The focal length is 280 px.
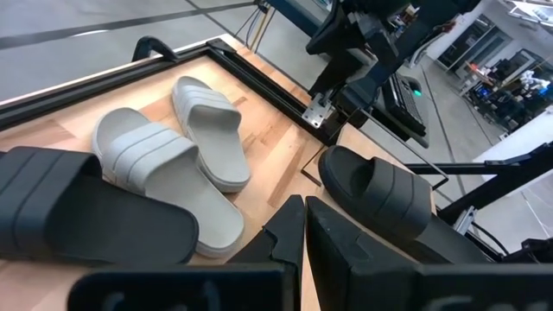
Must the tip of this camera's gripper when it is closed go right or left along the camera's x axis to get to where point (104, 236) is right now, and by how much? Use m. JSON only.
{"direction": "left", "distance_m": 0.188}

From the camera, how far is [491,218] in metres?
3.02

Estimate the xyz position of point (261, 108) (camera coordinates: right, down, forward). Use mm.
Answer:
(-41, -118, 659)

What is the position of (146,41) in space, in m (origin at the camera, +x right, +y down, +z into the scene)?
(-0.261, -0.230, 0.548)

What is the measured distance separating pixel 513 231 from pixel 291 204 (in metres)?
4.03

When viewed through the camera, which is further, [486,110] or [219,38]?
[486,110]

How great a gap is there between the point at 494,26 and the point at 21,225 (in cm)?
649.8

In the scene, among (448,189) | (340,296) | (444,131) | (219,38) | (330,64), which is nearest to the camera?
(340,296)

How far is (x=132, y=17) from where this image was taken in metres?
2.21

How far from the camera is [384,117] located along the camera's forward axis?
90.1cm

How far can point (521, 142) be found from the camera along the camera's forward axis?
140.85 inches

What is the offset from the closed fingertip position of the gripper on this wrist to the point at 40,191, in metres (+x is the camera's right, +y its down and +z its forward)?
(-0.226, 0.011, 0.141)

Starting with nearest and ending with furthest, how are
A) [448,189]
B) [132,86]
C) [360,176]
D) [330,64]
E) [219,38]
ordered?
[360,176]
[132,86]
[219,38]
[330,64]
[448,189]

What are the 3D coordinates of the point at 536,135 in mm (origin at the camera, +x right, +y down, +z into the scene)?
(3213, -291, 3455)

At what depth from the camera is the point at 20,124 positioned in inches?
13.64

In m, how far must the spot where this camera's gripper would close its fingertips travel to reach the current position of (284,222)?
0.03

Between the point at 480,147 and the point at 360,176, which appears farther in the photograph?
the point at 480,147

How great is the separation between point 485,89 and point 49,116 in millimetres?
6402

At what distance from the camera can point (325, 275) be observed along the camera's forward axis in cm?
7.7

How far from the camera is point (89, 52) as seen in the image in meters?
1.74

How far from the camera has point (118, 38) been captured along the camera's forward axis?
1.97 m

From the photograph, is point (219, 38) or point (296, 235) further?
point (219, 38)

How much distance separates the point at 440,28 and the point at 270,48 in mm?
2615

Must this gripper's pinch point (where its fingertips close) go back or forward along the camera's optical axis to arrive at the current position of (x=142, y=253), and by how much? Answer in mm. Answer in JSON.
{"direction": "forward", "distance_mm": 175}

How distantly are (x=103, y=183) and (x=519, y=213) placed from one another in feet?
15.31

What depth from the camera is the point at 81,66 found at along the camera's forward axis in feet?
5.33

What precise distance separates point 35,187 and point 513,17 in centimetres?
646.1
